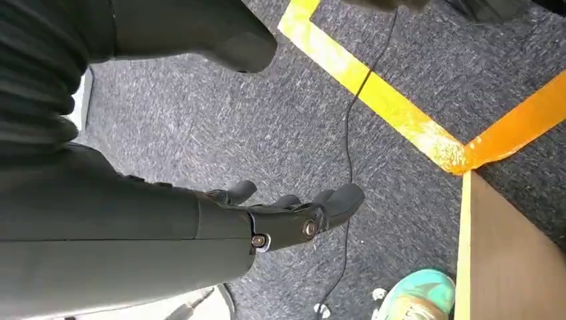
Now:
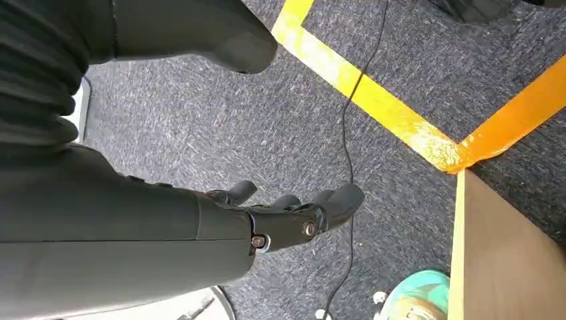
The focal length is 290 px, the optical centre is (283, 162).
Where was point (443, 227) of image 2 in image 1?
[446, 227]
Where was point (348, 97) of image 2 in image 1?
[354, 94]
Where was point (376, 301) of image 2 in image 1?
[375, 297]
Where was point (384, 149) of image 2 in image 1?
[390, 147]
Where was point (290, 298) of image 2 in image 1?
[290, 291]
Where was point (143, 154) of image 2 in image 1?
[145, 144]
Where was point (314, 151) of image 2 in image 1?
[319, 147]
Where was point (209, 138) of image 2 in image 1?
[213, 131]
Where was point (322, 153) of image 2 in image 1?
[327, 149]
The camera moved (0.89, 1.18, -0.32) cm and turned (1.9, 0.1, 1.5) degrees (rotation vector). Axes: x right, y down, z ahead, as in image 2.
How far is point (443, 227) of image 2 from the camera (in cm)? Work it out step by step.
Same point in image 1: (446, 227)
Lens distortion: small
With the camera's turn undone = (446, 227) rotated by (-1.9, -0.1, -1.5) degrees = (448, 233)
Shift in y = 233 - 227 = 6 px, too small to triangulate
Estimated depth: about 59.8 cm
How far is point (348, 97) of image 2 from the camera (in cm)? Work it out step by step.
Same point in image 1: (354, 94)
Lens distortion: small
With the camera's turn undone = (354, 94) rotated by (-1.9, -0.1, -1.5) degrees = (351, 102)
Shift in y = 102 - 97 = 5 px, too small to triangulate
Estimated depth: about 61.8 cm
